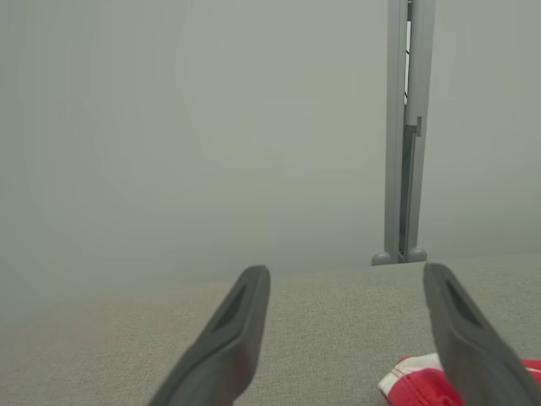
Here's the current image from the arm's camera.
Operator: Determine the distance from the surface at <352, 399> to the surface at <149, 342>.
1) 0.21 metres 2) 0.14 metres
Robot: 1
Operator: Determine the distance from the surface at <101, 16> to the surface at <277, 287>.
1) 0.35 metres 2) 0.50 metres 3) 0.24 metres 4) 0.74 metres
Robot: 2
Operator: Determine the distance from the surface at <286, 345> to the surface at <262, 16>.
1) 0.24 metres 2) 1.10 metres 3) 0.51 metres
Robot: 3
Operator: From the camera, how far is the surface at <149, 342>?
1) 1.79 metres 2) 0.83 metres 3) 0.38 metres
Robot: 3
Operator: How far does the camera sit from the surface at <277, 287>?
1) 0.45 metres 2) 0.31 metres
Robot: 1
